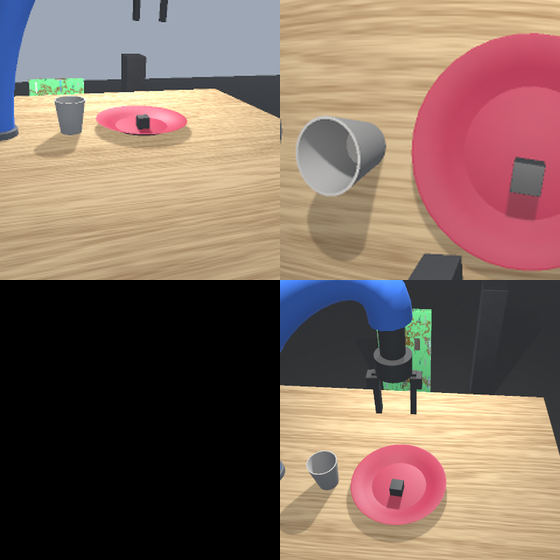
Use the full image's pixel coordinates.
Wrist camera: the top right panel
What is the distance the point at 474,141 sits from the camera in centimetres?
39.6

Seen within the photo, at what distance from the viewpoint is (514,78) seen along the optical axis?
37.2 cm

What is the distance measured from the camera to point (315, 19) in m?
0.453

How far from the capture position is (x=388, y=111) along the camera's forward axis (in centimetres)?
43.0

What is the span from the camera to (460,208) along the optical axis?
401 millimetres

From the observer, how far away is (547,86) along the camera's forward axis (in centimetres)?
36.4
